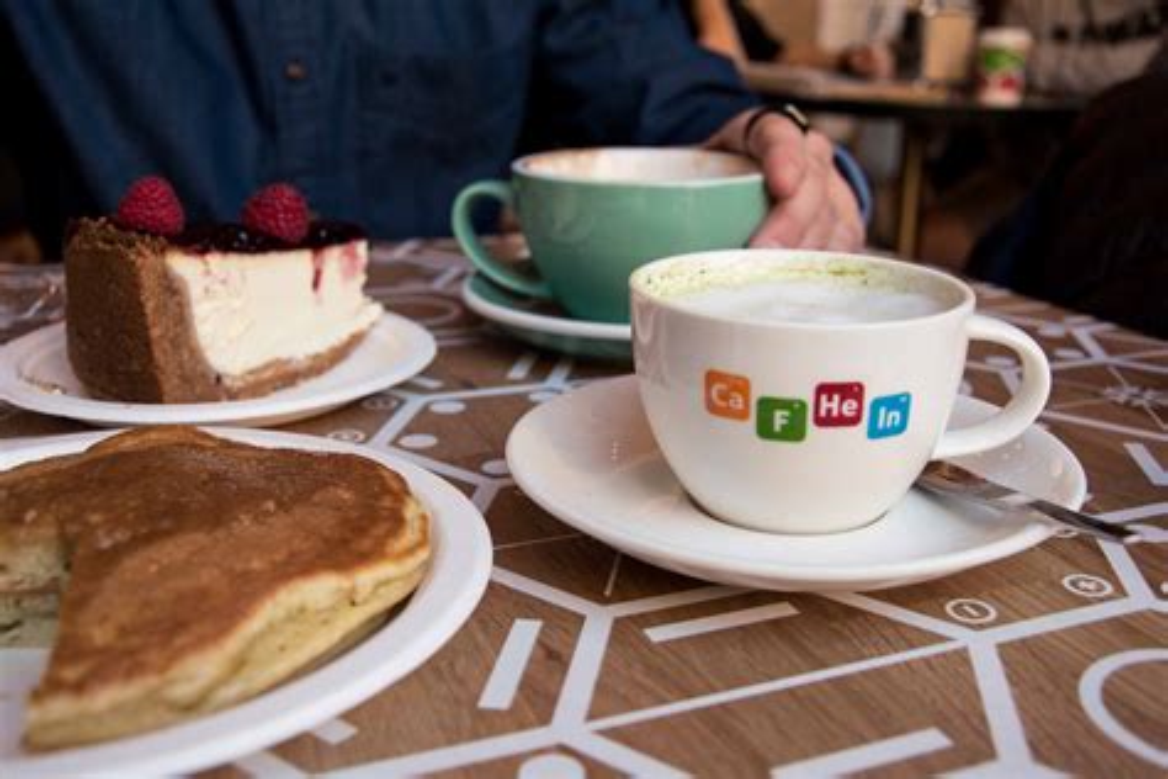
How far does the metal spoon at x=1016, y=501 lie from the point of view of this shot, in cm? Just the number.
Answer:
50.2
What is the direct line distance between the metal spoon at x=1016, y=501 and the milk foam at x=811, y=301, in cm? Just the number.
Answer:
8.7
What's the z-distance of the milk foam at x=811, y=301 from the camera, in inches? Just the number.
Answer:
21.2
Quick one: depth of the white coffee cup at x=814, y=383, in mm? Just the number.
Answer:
483
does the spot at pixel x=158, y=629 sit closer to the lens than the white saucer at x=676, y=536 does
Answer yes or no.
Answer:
yes
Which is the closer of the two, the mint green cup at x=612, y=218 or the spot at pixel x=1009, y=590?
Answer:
spot at pixel x=1009, y=590
